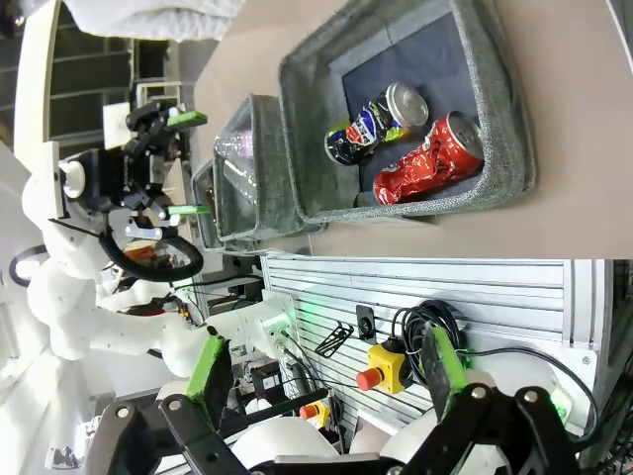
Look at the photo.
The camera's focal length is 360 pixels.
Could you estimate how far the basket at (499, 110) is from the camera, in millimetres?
231 mm
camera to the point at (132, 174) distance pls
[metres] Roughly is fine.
0.35 m
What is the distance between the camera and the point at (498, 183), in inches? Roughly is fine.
9 in
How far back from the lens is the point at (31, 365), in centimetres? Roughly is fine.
258 cm
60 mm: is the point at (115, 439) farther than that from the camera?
Yes
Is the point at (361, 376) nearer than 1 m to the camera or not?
Yes
